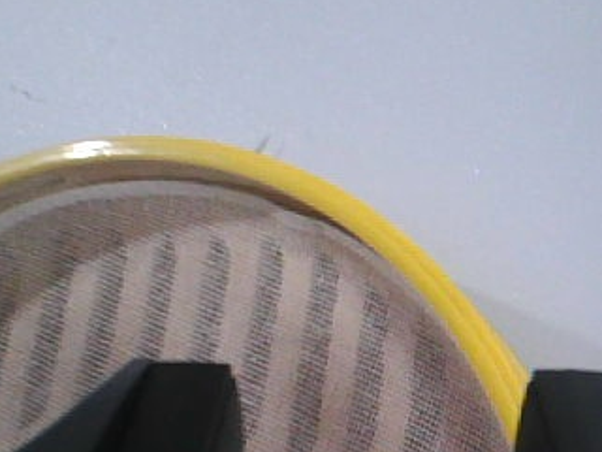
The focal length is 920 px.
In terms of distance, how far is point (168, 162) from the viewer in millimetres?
253

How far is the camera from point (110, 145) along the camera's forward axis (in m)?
0.255

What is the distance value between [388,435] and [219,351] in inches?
2.07

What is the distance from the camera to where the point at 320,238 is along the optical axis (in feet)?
0.846

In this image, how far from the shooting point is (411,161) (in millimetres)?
345

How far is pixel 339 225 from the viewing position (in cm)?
25.2

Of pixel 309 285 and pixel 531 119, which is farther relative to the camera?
pixel 531 119

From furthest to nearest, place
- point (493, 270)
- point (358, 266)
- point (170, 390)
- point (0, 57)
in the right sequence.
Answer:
point (0, 57), point (493, 270), point (358, 266), point (170, 390)

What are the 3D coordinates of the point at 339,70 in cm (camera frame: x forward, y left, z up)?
(36.0, -1.5, 6.1)

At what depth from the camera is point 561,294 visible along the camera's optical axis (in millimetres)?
320

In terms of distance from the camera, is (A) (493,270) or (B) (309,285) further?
(A) (493,270)

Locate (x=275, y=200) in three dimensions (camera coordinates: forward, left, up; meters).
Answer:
(0.257, 0.007, 0.007)

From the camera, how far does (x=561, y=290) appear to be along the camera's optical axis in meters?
0.320

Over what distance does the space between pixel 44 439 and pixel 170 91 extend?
294mm

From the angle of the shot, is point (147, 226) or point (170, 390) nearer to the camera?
point (170, 390)

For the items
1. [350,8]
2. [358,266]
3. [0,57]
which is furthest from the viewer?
[0,57]

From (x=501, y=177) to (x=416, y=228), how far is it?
0.119 ft

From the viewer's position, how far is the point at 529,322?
321 millimetres

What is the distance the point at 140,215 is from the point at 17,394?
0.061 meters

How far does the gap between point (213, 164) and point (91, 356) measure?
65 millimetres

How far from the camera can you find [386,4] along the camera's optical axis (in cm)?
36.1

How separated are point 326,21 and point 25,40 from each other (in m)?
0.131

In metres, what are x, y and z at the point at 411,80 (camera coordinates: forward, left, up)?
(0.351, -0.042, 0.056)
